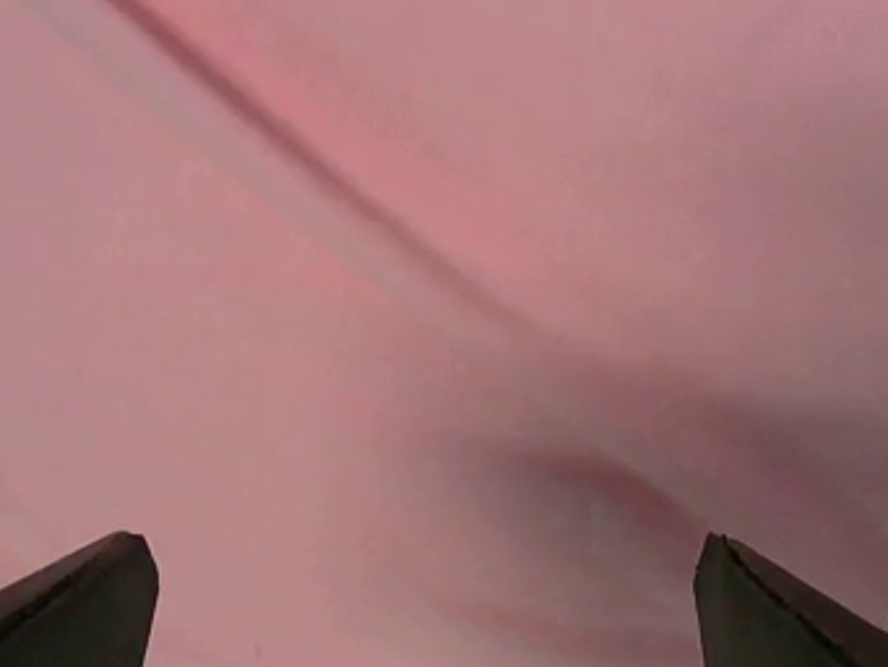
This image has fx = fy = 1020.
> Project the fingertip-to-pink t-shirt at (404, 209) vector onto the approach axis: how long is it? Measure in cm. A rough figure will do. Answer in a sentence.
The pink t-shirt is 10 cm ahead.
